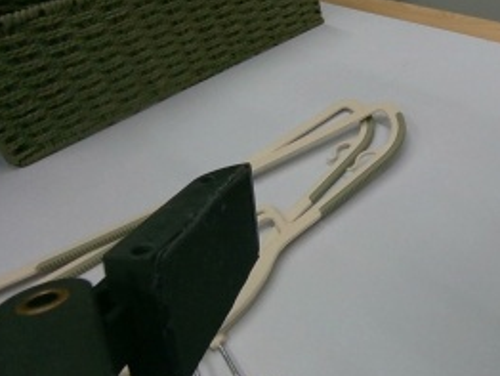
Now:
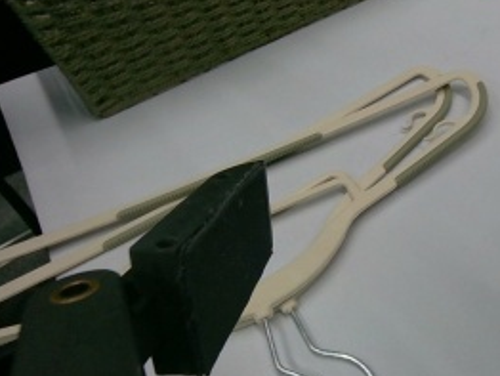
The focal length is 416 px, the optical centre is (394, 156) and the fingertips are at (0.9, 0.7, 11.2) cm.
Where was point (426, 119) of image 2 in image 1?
[350, 150]
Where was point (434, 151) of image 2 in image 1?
[356, 180]
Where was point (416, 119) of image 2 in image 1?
[341, 150]
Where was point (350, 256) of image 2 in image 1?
[277, 287]
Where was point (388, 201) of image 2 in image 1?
[313, 231]
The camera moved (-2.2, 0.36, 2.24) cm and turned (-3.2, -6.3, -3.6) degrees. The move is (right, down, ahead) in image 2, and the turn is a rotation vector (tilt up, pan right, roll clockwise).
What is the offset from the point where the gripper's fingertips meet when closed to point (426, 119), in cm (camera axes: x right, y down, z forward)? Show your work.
In image 1: (350, 150)
Lens distortion: small
Corrected for the turn = (350, 150) rotated by (3.2, 6.3, 3.6) degrees = (397, 125)
Disparity in x = 397 - 426 = -29 px
Pixels from centre = 397 - 394 = 3 px
Depth = (focal length * move right - pixels from centre * move ahead) / disparity = (416 * (-2.2) - 3 * 2.24) / (-29) = (-915.2 - 6.72) / (-29) = -921.92 / (-29) = 31.8 cm
Right of the camera = (x - centre x) * depth / focal length = (426 - 394) * 31.8 / 416 = 2.4 cm
Down from the camera = (y - centre y) * depth / focal length = (119 - 156) * 31.8 / 416 = -2.8 cm
From the fingertips = (right, down, depth) - fingertips = (2.4, -2.8, 31.8) - (0.9, 0.7, 11.2) = (1.5, -3.5, 20.6) cm
If I closed now, would that point be between the fingertips? no
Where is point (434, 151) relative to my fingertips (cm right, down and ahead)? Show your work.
In image 1: (356, 180)
Lens distortion: small
Corrected for the turn = (356, 180) rotated by (3.2, 6.3, 3.6) degrees = (401, 156)
Disparity in x = 401 - 434 = -33 px
Pixels from centre = 401 - 394 = 7 px
Depth = (focal length * move right - pixels from centre * move ahead) / disparity = (416 * (-2.2) - 7 * 2.24) / (-33) = (-915.2 - 15.68) / (-33) = -930.88 / (-33) = 28.2 cm
Right of the camera = (x - centre x) * depth / focal length = (434 - 394) * 28.2 / 416 = 2.7 cm
Down from the camera = (y - centre y) * depth / focal length = (151 - 156) * 28.2 / 416 = -0.3 cm
From the fingertips = (right, down, depth) - fingertips = (2.7, -0.3, 28.2) - (0.9, 0.7, 11.2) = (1.8, -1.0, 17.0) cm
If I closed now, would that point be between the fingertips? no
